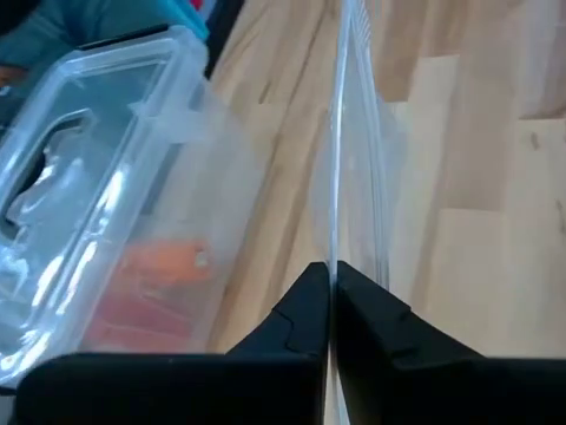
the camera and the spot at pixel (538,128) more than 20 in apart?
no
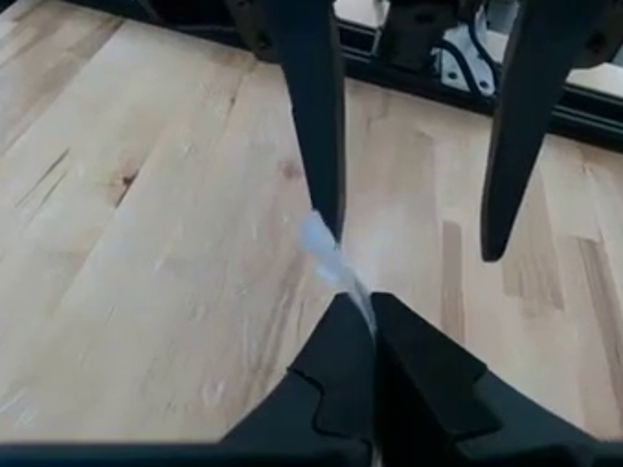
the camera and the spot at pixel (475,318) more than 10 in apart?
yes
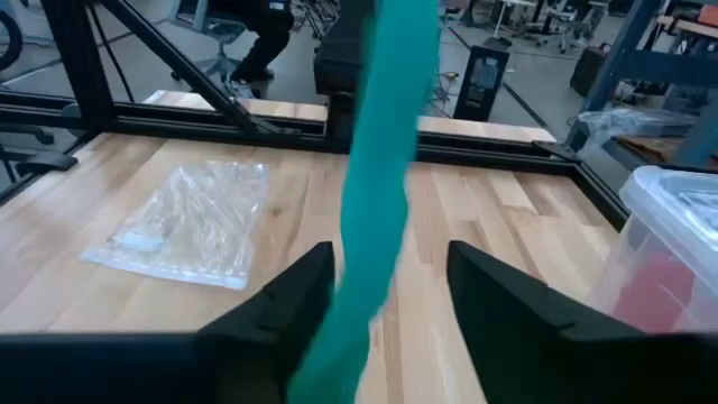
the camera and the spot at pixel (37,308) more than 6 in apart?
yes
